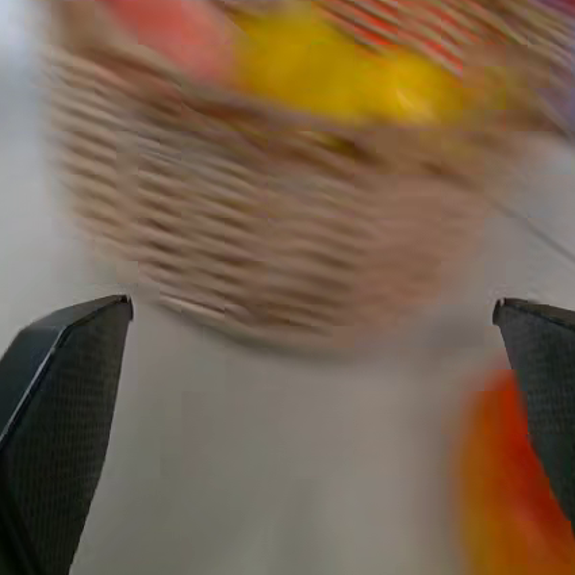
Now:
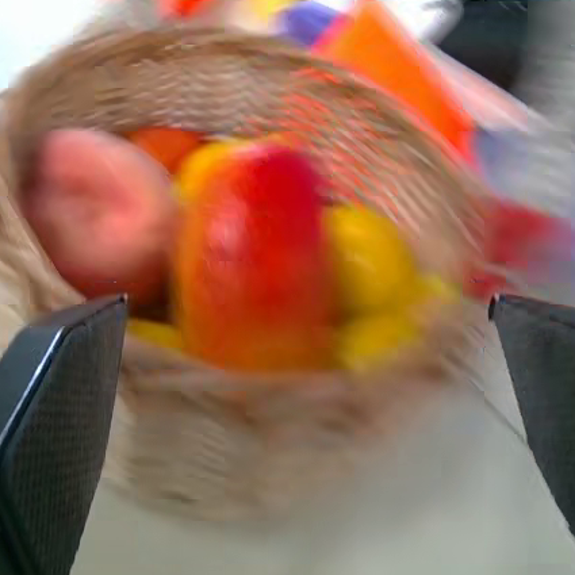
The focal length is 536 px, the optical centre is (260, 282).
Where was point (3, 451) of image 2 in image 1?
on the gripper
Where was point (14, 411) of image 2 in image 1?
on the gripper
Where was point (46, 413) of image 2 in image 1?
on the gripper
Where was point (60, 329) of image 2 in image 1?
on the gripper
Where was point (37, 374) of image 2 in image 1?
on the gripper
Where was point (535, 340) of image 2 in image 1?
on the gripper
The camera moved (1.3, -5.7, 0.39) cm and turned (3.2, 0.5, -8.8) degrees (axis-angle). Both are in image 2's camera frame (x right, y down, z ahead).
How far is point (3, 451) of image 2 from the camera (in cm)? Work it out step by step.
In image 1: it moves with the camera, so can't triangulate
Depth by eye ≈ 5.8 cm
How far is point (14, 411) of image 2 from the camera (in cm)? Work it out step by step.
In image 1: it moves with the camera, so can't triangulate
Depth by eye ≈ 6.1 cm
